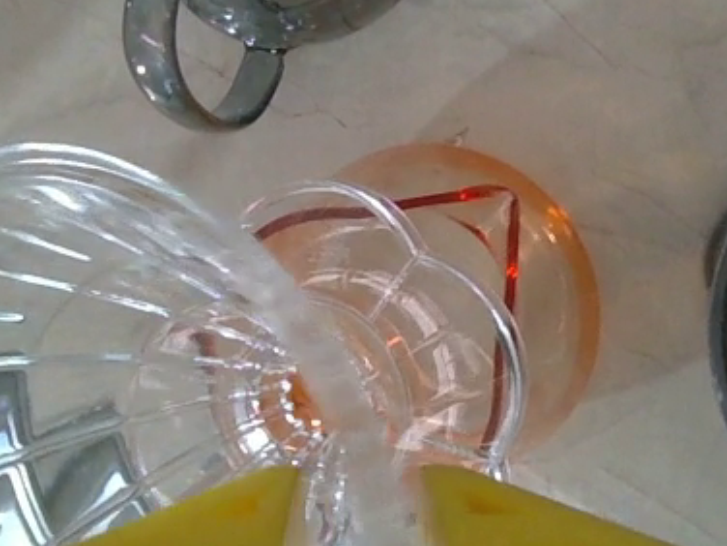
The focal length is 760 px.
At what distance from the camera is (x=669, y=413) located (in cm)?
23.4

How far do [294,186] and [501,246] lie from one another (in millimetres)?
71

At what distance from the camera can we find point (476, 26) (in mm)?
237

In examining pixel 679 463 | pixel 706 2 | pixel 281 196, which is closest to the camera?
pixel 706 2

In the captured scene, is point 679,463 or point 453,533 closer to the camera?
point 453,533

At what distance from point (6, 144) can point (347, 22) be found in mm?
162

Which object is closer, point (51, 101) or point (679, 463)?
point (679, 463)

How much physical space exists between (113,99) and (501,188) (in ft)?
0.50

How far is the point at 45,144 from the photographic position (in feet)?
0.98

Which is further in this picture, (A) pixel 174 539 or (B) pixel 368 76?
(B) pixel 368 76

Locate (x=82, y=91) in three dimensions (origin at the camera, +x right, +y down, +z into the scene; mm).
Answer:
(-110, -71, 290)

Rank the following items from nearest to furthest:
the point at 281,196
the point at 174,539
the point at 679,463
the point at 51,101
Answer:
the point at 174,539 < the point at 679,463 < the point at 281,196 < the point at 51,101

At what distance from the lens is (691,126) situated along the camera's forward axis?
0.723ft

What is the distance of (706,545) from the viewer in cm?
23.6

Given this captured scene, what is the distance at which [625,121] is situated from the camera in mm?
226

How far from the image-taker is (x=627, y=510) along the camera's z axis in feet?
0.80

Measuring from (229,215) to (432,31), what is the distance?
9.7cm

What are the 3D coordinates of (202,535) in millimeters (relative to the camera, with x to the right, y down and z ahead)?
(-15, 25, 74)

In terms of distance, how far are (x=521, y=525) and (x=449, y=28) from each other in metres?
0.19

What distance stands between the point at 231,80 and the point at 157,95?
3.09 inches

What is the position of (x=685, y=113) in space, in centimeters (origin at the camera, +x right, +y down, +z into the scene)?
(9.4, -4.7, 22.1)

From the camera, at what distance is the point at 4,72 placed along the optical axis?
301 mm

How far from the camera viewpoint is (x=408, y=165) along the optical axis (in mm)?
250
